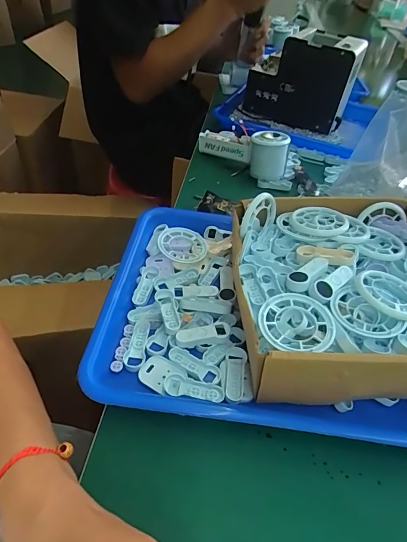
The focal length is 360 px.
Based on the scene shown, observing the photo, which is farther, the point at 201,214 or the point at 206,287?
the point at 201,214

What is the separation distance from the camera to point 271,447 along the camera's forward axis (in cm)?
28.9

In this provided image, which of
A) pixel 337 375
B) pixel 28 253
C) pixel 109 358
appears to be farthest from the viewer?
pixel 28 253

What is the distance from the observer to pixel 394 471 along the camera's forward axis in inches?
10.86

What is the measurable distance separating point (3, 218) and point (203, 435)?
0.65m

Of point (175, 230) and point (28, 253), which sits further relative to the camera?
point (28, 253)

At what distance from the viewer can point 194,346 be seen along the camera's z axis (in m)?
0.33

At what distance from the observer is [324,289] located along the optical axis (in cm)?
30.4

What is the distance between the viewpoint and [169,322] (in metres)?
0.34

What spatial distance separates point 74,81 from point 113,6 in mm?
629

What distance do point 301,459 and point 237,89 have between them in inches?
30.88

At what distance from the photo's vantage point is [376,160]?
0.43 metres

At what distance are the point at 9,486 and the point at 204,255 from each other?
0.28 m

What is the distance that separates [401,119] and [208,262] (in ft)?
0.93

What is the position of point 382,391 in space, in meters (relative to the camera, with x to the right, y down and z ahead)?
(0.134, 0.091, 0.274)

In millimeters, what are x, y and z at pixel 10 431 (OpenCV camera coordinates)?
(-128, 106, 242)

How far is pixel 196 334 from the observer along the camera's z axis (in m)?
0.33

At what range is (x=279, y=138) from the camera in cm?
51.9

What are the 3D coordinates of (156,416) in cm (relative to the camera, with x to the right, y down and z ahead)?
(-3.9, 11.9, 29.8)

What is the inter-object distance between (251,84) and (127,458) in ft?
2.22

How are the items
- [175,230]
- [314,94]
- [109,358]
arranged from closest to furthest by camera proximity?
[109,358]
[175,230]
[314,94]

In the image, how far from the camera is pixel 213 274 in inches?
15.93

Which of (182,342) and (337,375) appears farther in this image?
(182,342)
